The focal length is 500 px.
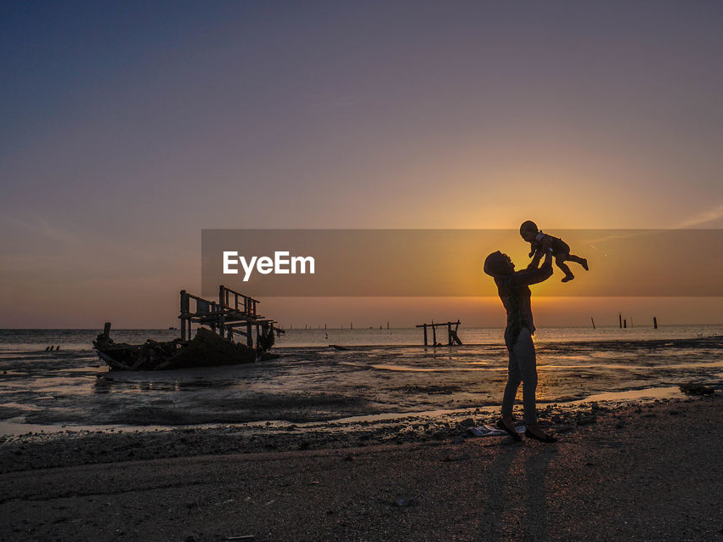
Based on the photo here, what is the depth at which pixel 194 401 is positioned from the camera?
1292cm

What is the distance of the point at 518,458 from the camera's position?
497 centimetres

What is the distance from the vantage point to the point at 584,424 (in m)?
7.14

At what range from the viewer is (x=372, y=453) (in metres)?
5.55

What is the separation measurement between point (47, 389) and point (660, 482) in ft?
57.8

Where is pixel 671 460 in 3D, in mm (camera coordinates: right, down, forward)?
(2846, 1747, 4568)

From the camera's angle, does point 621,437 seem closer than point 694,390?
Yes

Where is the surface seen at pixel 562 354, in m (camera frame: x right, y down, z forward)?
(12.88, 5.39, 31.77)

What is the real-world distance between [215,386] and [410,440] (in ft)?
39.2

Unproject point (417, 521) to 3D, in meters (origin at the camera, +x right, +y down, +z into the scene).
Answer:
(0.38, 1.68, 3.36)

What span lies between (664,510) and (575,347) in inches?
1642

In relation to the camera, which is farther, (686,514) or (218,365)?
(218,365)

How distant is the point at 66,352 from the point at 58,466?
4561 cm

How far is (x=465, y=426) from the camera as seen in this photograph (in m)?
7.59

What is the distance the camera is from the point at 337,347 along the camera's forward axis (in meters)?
51.0

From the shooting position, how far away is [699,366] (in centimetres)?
1991

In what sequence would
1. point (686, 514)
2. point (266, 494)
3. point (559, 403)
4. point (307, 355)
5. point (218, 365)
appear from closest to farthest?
1. point (686, 514)
2. point (266, 494)
3. point (559, 403)
4. point (218, 365)
5. point (307, 355)

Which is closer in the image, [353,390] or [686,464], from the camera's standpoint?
[686,464]

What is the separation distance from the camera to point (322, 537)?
315 centimetres

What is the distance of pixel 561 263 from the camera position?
228 inches

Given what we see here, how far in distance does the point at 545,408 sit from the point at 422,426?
3172 millimetres

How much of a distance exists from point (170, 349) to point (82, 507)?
24.1m

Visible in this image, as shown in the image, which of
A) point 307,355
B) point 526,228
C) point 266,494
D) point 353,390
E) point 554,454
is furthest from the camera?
point 307,355
